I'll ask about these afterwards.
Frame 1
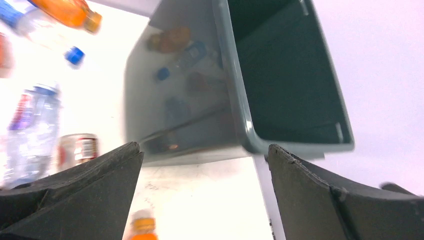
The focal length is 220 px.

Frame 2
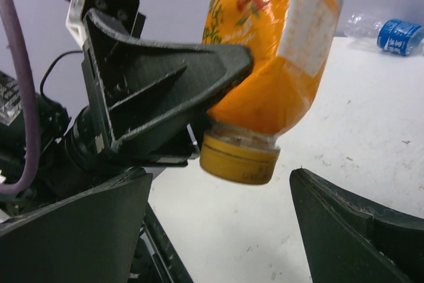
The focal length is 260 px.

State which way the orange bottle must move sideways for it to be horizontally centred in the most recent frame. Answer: left
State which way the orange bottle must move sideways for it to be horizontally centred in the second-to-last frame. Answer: right
